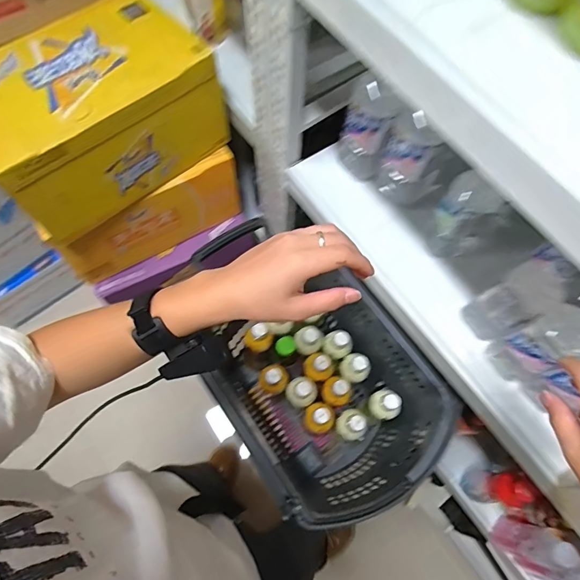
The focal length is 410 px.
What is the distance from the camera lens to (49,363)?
388mm

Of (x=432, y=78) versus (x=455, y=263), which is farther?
(x=455, y=263)

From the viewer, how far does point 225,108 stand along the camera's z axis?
0.812 meters

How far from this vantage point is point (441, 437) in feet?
2.319

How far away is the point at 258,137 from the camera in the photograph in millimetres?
806

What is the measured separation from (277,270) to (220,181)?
2.075 ft

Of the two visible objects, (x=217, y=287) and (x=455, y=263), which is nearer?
(x=217, y=287)

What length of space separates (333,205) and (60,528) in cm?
64.0

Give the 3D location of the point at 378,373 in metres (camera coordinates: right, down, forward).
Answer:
(0.209, 0.197, 0.956)

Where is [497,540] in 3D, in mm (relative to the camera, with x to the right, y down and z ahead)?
(453, 546, 876)

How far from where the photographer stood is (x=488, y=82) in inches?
24.05

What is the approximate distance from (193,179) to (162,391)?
1821 millimetres

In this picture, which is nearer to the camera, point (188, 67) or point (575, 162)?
point (575, 162)

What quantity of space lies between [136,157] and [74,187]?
0.389 ft

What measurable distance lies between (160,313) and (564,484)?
1.916 ft

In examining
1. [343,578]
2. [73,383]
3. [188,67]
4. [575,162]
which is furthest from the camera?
[343,578]

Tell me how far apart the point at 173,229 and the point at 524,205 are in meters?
0.727

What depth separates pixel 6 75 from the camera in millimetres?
674

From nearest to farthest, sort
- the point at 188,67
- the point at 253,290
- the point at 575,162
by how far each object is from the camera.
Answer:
the point at 253,290 → the point at 575,162 → the point at 188,67

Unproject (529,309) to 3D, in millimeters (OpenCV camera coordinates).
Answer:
(308, 26, 517)

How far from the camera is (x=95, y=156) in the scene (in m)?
0.681

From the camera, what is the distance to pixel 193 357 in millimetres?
415

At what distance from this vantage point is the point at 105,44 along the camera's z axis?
2.290 ft
